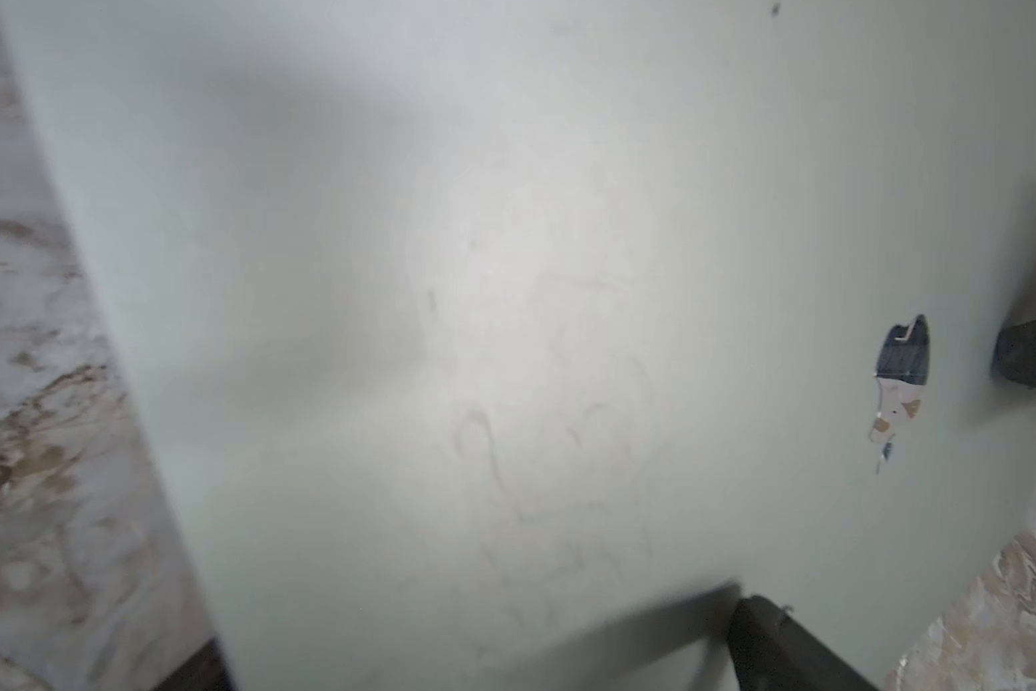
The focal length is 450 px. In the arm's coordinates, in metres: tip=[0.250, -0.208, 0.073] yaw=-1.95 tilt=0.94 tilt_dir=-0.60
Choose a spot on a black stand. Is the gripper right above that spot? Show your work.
Black stand: pixel (1030, 357)
Spot straight below the gripper: (458, 614)
Gap right in the picture ≈ 0.157 m
Gap up in the picture ≈ 0.067 m
Picture right, in the arm's axes = (cos(yaw), sin(yaw)) = (cos(-1.95), sin(-1.95)) = (-0.370, -0.929)
Picture up, in the arm's axes = (-sin(yaw), cos(yaw)) = (0.929, -0.370)
Move = gap right · picture right + gap up · picture up = 0.157 · (-0.370, -0.929) + 0.067 · (0.929, -0.370) = (0.004, -0.171) m
New position = tip + move = (0.250, -0.208) + (0.004, -0.171) = (0.254, -0.379) m
Length of the move = √(0.004² + (-0.171)²) = 0.171 m
Lined up (within 0.02 m)? 0.171 ≥ 0.02, so no
